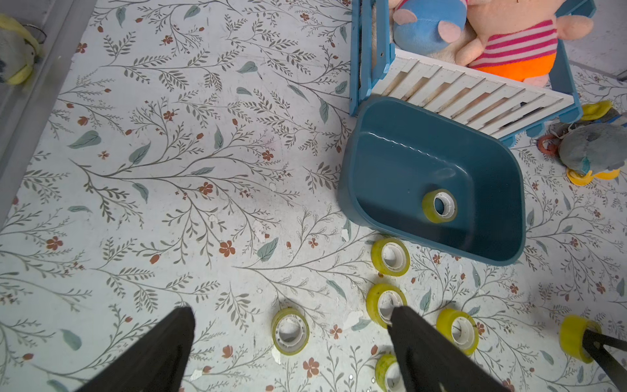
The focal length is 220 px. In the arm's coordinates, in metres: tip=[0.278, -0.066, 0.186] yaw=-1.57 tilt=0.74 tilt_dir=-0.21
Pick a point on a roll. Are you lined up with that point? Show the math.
Roll: at (388, 253)
Where the gripper would land if it went straight down: (270, 277)
Offset right in the image: about 0.162 m
Offset up in the image: about 0.026 m
Image right, in the arm's axes = (cos(yaw), sin(yaw)) = (cos(-1.57), sin(-1.57)) = (0.001, -1.000)
Image up, in the arm's axes = (-sin(yaw), cos(yaw)) = (1.000, 0.001)
Move = offset right * image right + offset up * image up = 0.162 * (0.001, -1.000) + 0.026 * (1.000, 0.001) = (0.026, -0.162) m
New position = tip + move = (0.278, -0.066) + (0.026, -0.162) = (0.304, -0.228) m
Length of the move = sqrt(0.026^2 + (-0.162)^2) = 0.164 m
Lined up (within 0.02 m)? 0.164 >= 0.02, so no
